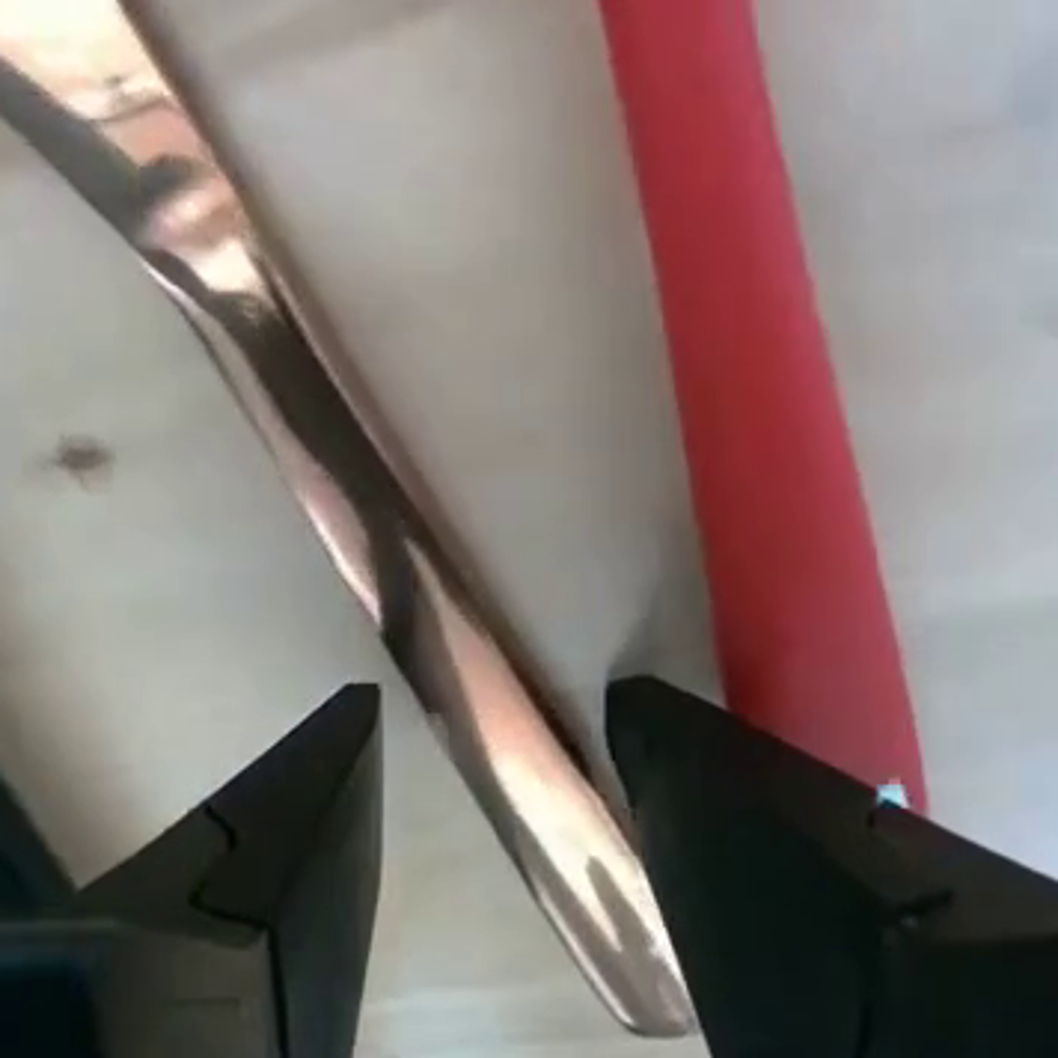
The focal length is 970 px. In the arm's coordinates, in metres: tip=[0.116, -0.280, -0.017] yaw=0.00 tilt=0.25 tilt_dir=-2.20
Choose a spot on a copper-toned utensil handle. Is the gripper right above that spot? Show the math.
Copper-toned utensil handle: pixel (313, 447)
Going straight down, the gripper lands at: (497, 712)
Gap right in the picture ~ -0.019 m
Gap up in the picture ~ 0.033 m
Picture right, in the arm's axes = (cos(yaw), sin(yaw)) = (cos(0.00), sin(0.00)) = (1.000, 0.000)
Picture up, in the arm's axes = (-sin(yaw), cos(yaw)) = (0.000, 1.000)
Move = gap right * picture right + gap up * picture up = -0.019 * (1.000, 0.000) + 0.033 * (0.000, 1.000) = (-0.019, 0.033) m
Target = tip + move = (0.116, -0.280) + (-0.019, 0.033) = (0.097, -0.247) m
Distance to move = sqrt((-0.019)**2 + 0.033**2) = 0.038 m
Lined up (within 0.02 m)? 0.038 >= 0.02, so no
